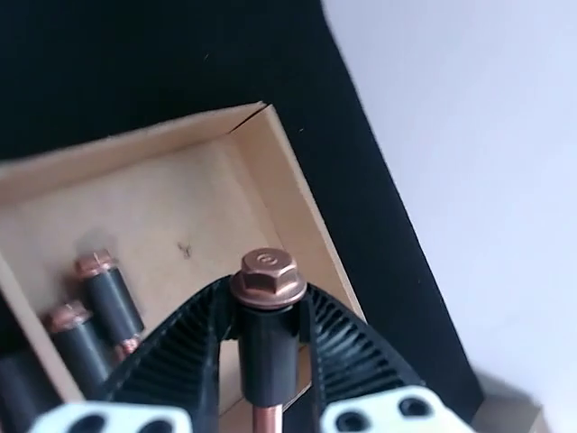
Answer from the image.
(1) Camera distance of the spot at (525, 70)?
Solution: I'd say 0.266 m.
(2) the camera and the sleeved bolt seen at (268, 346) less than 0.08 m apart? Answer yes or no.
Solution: No.
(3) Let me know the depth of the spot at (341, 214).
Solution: The camera is 0.312 m from the spot at (341, 214).
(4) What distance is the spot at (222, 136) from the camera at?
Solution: The spot at (222, 136) sits about 0.258 m away.
